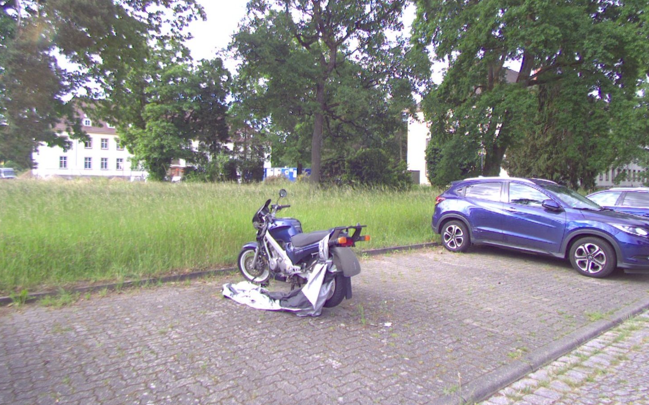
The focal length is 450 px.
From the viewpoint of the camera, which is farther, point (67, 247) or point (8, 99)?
point (8, 99)

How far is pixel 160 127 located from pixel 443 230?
4100 centimetres

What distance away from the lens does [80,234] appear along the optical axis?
6.46 meters

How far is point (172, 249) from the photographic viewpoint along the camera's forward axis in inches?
266

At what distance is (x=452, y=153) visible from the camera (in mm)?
30104

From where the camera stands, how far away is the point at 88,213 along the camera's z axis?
23.5ft

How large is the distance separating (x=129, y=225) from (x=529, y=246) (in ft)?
22.9

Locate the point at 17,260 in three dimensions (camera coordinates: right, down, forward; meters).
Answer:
(-3.81, 0.69, 5.47)

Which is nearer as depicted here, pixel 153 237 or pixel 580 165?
pixel 153 237

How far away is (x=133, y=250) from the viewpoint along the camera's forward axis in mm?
6449

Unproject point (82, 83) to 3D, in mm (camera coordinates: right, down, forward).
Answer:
(-14380, -6803, 25751)

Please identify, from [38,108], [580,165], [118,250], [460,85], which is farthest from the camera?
[580,165]

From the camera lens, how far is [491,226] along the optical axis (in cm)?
889

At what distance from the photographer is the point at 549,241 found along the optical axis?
809cm

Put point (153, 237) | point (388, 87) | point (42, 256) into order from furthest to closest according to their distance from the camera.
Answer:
point (388, 87) → point (153, 237) → point (42, 256)

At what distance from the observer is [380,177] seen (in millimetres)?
33421

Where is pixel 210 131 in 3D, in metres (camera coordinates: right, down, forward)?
(-12.38, -7.42, 47.63)

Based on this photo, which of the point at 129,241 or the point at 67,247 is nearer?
the point at 67,247

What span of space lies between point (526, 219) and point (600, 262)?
1.37m

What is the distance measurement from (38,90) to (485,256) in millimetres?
18187

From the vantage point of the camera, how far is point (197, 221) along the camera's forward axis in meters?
7.44

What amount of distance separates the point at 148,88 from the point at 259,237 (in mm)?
45243

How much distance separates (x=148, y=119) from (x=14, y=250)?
43110 millimetres
